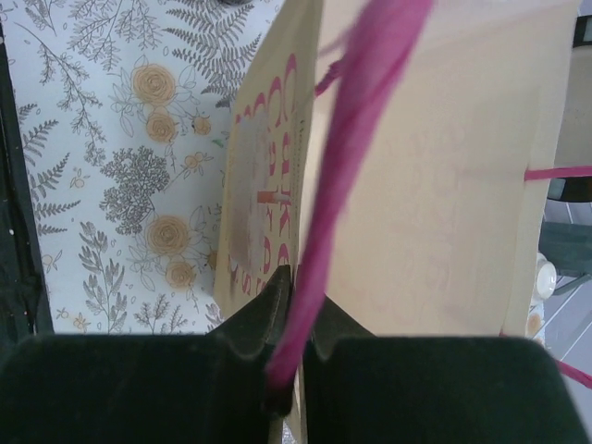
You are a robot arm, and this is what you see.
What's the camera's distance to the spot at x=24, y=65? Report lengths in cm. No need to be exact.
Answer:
approximately 31 centimeters
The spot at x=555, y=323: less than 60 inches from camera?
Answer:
yes
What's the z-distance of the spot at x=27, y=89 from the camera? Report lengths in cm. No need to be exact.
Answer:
approximately 31 centimeters
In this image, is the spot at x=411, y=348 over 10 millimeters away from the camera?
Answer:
yes
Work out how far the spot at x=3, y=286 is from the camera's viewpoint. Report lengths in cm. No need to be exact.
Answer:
approximately 31 centimeters
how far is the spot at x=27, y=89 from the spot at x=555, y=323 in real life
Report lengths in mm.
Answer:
approximately 817 millimeters
